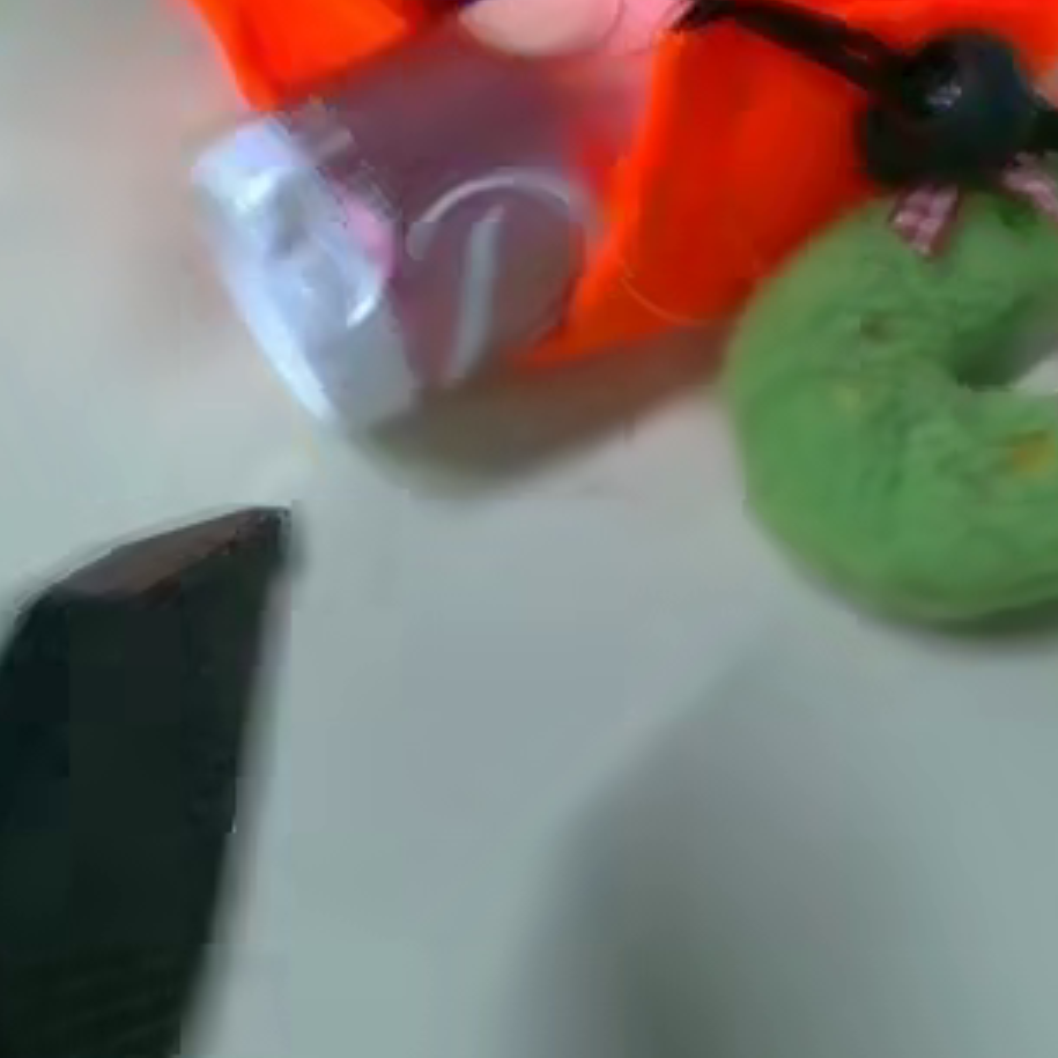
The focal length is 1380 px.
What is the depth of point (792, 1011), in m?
0.124
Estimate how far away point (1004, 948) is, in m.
0.125
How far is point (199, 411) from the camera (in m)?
0.169
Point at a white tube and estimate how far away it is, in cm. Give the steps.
Pixel: (390, 244)
Opposite edges: (241, 311), (630, 119)
Size in pixels = sqrt((630 - 241)**2 + (311 - 119)**2) = 434 px
Real size ~ 4.9 cm
Depth = focal length * real size / size in pixels = 1380 * 4.9 / 434 = 15.6 cm
